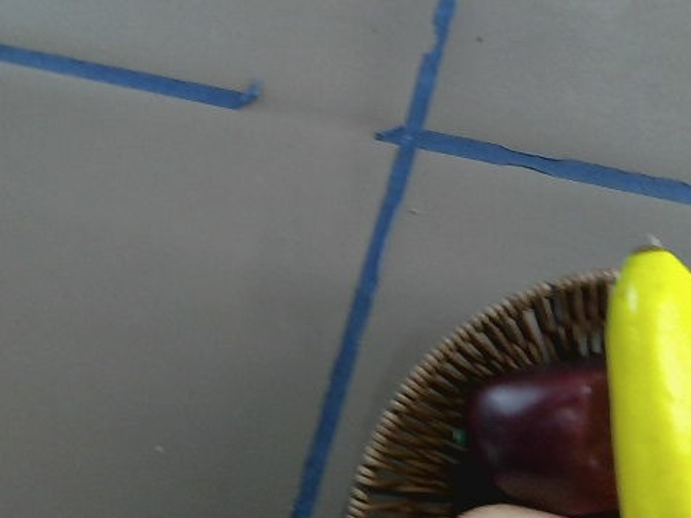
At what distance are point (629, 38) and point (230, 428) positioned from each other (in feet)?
0.901

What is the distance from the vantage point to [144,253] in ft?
1.157

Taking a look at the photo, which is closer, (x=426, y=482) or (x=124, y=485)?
(x=426, y=482)

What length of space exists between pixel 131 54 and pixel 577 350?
0.279 metres

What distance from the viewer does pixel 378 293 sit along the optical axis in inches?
12.94

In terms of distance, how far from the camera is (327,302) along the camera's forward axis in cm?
33.2

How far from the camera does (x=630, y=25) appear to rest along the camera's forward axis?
1.072 feet

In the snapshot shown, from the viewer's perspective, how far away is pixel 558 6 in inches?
13.17

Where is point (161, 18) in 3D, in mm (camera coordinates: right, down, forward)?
(-101, -133, 372)

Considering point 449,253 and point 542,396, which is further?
point 449,253

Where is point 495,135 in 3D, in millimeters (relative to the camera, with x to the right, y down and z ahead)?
(74, -61, 330)

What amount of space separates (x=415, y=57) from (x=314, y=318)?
0.470 ft

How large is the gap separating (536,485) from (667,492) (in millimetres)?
59

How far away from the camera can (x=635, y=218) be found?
313mm

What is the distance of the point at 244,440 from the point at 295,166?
0.139 meters

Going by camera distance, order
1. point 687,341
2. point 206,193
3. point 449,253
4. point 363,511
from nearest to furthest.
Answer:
1. point 687,341
2. point 363,511
3. point 449,253
4. point 206,193

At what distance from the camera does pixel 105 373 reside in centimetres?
34.7

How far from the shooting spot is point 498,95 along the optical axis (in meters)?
0.333

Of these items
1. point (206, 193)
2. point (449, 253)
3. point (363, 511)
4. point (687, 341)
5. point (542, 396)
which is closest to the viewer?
point (687, 341)

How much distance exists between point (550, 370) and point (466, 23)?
7.23 inches

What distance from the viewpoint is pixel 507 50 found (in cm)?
33.5

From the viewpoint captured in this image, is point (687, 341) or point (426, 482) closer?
point (687, 341)

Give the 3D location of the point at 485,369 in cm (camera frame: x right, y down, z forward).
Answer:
(6.1, 4.8, 28.9)
